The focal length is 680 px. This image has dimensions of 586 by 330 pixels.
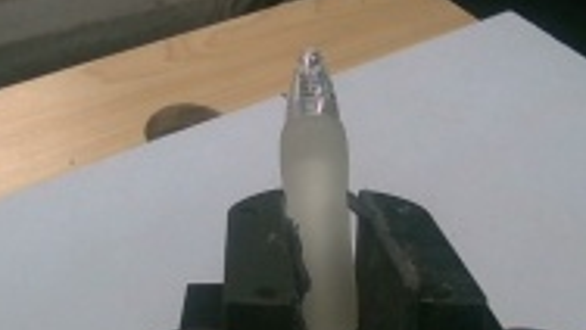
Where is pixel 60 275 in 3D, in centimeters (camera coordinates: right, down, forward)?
(-9.9, 4.7, 27.8)

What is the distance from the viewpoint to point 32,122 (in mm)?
374

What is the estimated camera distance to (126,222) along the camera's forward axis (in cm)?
30.4

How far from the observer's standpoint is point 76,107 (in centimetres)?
38.9

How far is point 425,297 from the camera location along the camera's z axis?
0.07m

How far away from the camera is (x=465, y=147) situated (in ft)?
1.24

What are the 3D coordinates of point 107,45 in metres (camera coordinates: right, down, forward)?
(-0.448, -0.284, 1.640)

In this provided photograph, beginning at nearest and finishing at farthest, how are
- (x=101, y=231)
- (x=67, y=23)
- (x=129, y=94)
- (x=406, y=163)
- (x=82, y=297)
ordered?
1. (x=82, y=297)
2. (x=101, y=231)
3. (x=406, y=163)
4. (x=129, y=94)
5. (x=67, y=23)

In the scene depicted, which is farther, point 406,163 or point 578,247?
point 406,163

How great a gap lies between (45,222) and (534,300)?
8.75 inches

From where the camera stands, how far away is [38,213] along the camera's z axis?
301 millimetres

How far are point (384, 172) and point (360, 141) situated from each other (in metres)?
0.03

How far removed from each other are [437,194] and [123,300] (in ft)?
0.54

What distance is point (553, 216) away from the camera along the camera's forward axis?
34.7cm

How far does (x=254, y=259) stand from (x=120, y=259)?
21.7 centimetres

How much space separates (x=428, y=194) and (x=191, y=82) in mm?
165

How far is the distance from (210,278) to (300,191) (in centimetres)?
19.9

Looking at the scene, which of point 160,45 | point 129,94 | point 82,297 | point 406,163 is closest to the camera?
point 82,297

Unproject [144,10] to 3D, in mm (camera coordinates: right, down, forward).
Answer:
(-385, -393, 1777)

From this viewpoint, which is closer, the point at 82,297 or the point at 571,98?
the point at 82,297

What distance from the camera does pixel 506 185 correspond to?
359 mm

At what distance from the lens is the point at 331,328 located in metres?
0.09

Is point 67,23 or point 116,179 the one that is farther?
point 67,23
